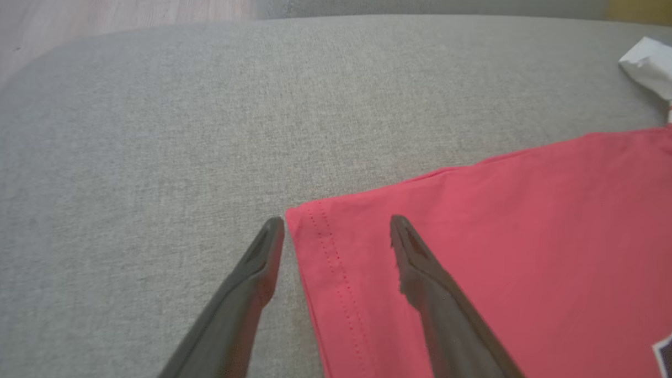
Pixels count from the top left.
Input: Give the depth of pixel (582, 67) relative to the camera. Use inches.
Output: 8.2 inches.
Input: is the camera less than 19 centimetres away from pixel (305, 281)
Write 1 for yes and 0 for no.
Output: 1
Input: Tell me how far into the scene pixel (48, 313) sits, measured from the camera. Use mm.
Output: 110 millimetres.
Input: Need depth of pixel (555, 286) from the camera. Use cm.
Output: 12.4 centimetres.
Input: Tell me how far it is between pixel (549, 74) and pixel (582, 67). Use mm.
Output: 39 millimetres.
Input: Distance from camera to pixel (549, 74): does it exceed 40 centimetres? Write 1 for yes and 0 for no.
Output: 0
